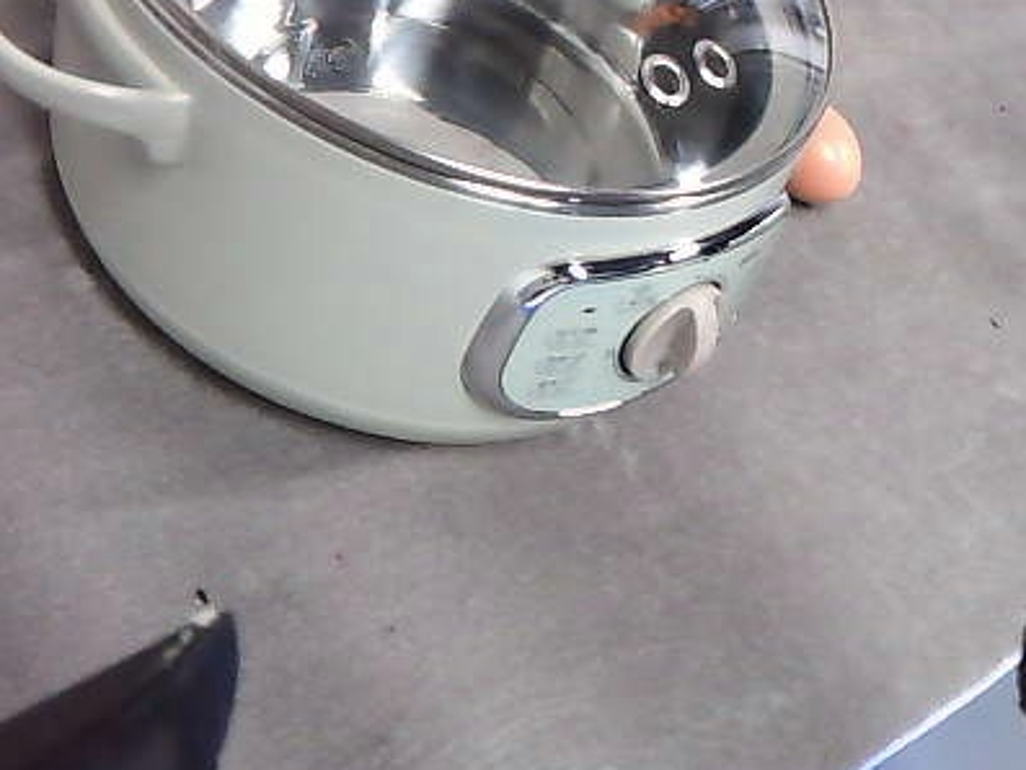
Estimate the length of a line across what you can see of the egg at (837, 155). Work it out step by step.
Actual size ≈ 4.2 cm
Opposite edges: (814, 202), (851, 128)
Size in pixels = √((851 − 814)² + (202 − 128)²) = 83 px
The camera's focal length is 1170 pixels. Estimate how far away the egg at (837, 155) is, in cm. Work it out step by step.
Distance from the camera = focal length × actual size / size in pixels = 1170 × 4.2 / 83 = 59.2 cm
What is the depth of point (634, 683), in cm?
40.0
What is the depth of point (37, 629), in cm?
34.2
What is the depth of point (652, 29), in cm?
45.7
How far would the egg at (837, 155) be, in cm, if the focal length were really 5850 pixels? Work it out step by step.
Distance from the camera = focal length × actual size / size in pixels = 5850 × 4.2 / 83 = 296.0 cm
